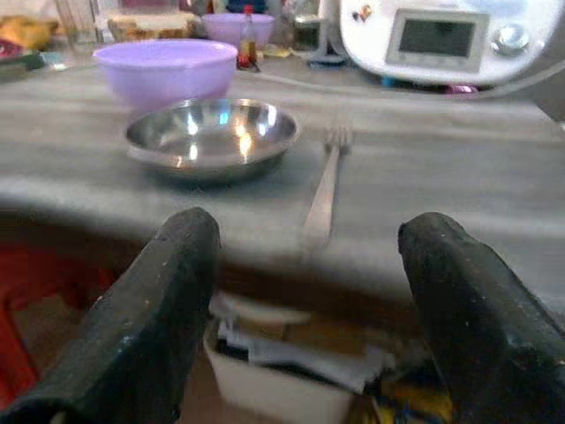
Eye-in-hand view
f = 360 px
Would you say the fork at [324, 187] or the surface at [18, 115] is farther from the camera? the surface at [18, 115]
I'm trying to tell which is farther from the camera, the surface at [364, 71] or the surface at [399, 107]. the surface at [364, 71]
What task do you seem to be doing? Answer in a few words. Possibly picking up a fork
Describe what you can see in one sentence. Two dark gripper fingers point towards a cluttered grey tabletop with a shiny metal dish, a fork, purple bowls and a white device with a screen, while a white container sits below the table.
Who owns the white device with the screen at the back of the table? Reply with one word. Unknown
